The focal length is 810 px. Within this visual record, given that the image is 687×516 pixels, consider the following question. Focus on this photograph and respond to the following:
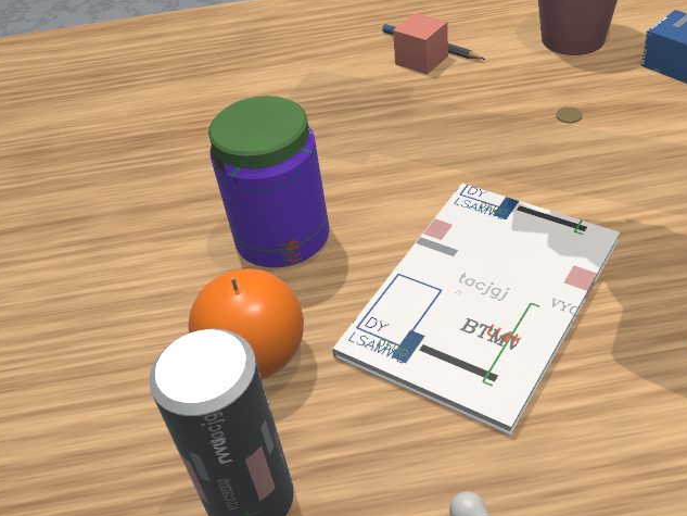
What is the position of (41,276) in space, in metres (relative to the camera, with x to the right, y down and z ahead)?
(-0.241, 0.015, 0.659)

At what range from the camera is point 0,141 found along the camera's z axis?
0.802 metres

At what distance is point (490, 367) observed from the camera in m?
0.535

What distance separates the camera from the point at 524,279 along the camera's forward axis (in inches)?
23.08

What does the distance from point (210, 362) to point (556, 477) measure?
8.83 inches

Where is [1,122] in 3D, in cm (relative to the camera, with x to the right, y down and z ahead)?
(-34.2, -13.6, 82.6)

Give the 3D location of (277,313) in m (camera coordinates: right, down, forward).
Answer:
(-0.042, 0.035, 0.523)

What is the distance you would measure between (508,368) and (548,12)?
1.342ft

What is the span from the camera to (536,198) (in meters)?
0.661

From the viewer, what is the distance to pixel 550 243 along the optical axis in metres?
0.609

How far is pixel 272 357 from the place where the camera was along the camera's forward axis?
525 mm

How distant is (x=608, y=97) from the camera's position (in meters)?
0.749

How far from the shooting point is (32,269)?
0.666 m

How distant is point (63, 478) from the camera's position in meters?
0.524
